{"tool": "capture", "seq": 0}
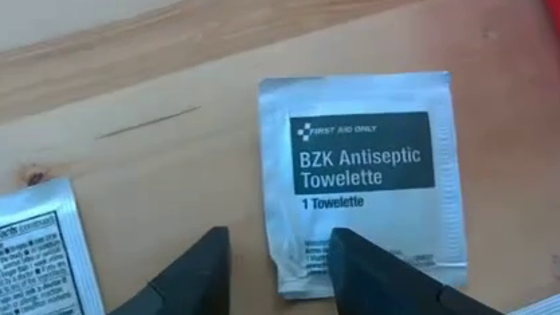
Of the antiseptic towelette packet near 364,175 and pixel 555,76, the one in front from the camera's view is the antiseptic towelette packet near 364,175.
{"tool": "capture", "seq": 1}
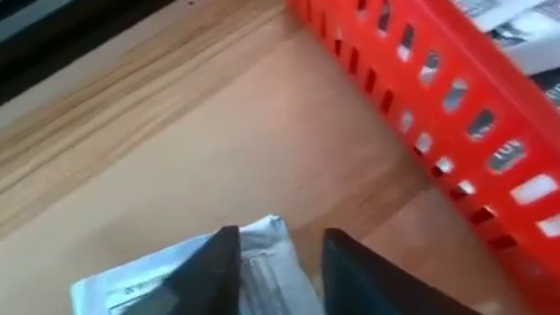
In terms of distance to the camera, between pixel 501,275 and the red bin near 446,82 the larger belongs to pixel 501,275.
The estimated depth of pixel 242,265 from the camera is 4 in.
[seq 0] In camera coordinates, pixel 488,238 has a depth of 4 in.
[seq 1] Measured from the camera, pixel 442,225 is 4 in away.
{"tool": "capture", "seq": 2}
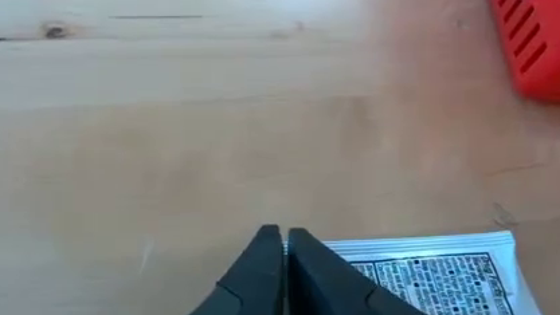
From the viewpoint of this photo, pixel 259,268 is 3 in away.
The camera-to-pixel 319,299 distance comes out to 3 in.
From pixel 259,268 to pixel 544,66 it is 5 in.
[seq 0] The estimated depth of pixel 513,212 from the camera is 4 in.
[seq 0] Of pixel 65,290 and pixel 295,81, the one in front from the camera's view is pixel 65,290.
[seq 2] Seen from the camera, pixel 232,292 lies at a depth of 3 in.
